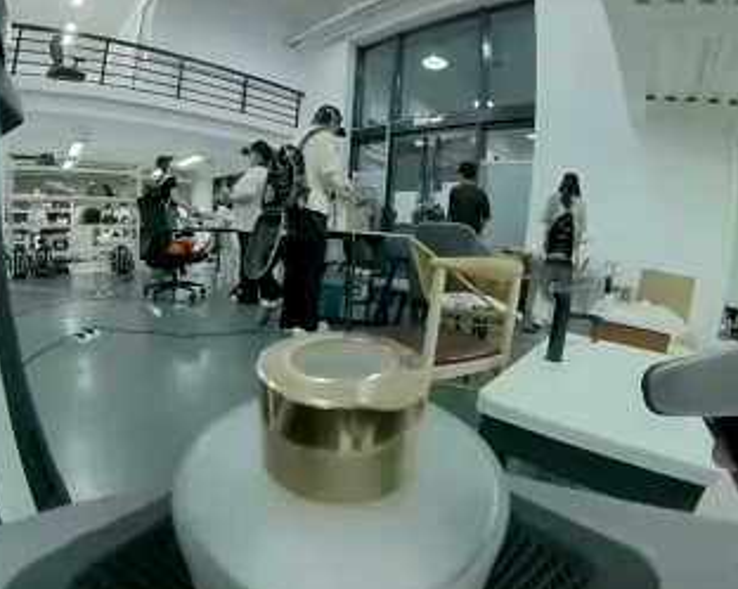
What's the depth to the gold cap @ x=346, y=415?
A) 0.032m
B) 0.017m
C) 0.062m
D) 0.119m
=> C)
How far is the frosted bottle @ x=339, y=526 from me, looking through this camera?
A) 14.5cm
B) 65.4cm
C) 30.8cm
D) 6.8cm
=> D)
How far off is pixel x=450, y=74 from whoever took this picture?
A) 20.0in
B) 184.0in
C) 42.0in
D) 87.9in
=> B)
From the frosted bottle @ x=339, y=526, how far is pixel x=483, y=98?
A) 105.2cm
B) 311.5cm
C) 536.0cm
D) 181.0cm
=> C)
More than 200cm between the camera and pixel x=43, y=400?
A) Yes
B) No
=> B)
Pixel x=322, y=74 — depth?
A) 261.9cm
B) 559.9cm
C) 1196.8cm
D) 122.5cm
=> B)
